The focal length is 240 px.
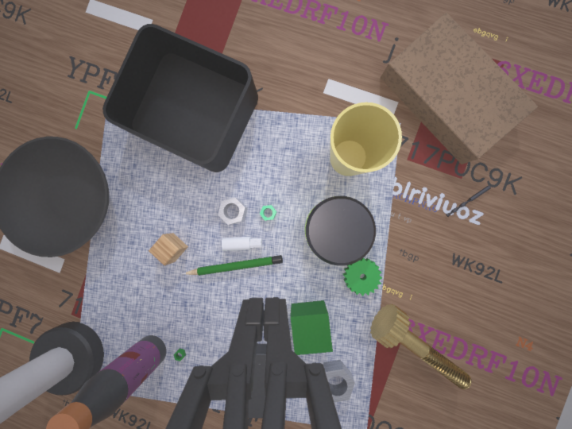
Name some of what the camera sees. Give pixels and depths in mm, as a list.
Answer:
- pen (236, 265): 316 mm
- block (311, 327): 277 mm
- cup (364, 139): 302 mm
- can (340, 230): 286 mm
- gear (368, 278): 307 mm
- plug (240, 243): 312 mm

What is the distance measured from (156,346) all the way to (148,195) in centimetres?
20.4

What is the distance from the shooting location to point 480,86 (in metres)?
0.29

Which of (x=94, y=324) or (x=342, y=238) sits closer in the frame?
(x=342, y=238)

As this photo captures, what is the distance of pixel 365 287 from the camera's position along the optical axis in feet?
1.01

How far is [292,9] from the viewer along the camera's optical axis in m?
0.33

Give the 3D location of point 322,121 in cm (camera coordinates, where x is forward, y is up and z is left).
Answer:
(32.4, 12.5, -5.0)

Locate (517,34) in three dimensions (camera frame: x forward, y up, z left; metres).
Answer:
(0.315, 0.237, -0.305)

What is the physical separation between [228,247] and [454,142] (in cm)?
31.5

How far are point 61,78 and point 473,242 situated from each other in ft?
2.02

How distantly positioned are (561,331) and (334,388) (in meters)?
0.30

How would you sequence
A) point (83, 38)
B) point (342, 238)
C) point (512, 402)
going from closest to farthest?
point (342, 238), point (512, 402), point (83, 38)

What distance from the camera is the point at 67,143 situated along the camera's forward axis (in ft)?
1.02

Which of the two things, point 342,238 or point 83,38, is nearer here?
point 342,238

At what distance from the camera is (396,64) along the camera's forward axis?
0.29 m

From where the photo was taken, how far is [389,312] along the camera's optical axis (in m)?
0.29

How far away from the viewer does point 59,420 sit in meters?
0.21

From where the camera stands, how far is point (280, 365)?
96 mm
